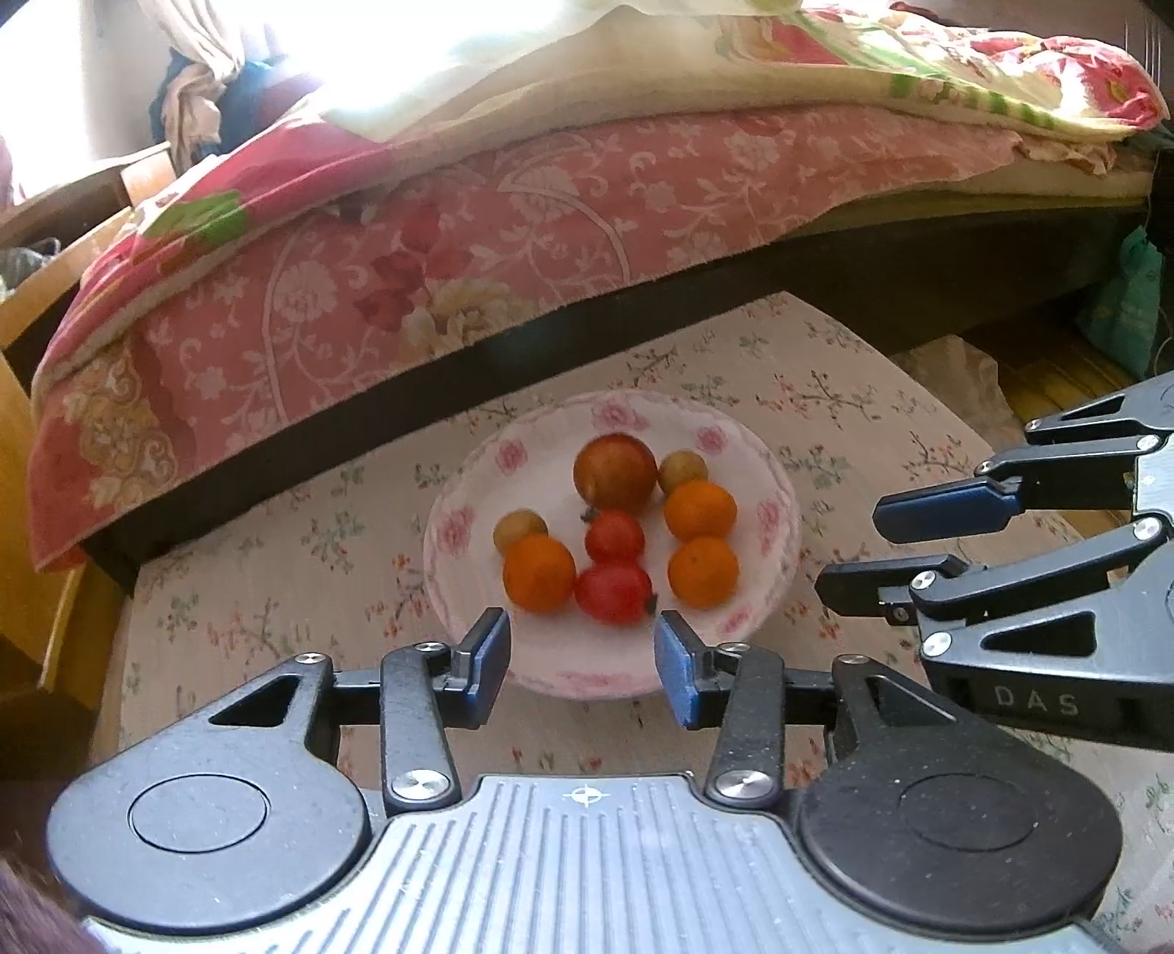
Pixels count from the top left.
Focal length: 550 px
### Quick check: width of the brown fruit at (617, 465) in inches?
~1.7 in

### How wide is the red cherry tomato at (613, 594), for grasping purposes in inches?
~1.3 in

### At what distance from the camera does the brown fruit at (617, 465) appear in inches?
~10.6 in

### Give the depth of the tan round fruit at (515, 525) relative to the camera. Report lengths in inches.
~10.5 in

